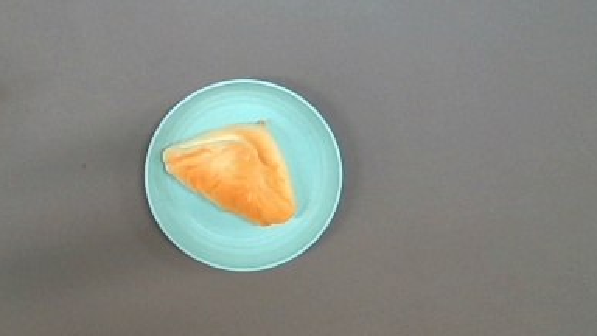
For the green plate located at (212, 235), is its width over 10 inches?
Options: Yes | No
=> No
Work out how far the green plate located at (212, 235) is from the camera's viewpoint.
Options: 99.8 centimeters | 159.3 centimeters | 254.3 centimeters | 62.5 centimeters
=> 62.5 centimeters
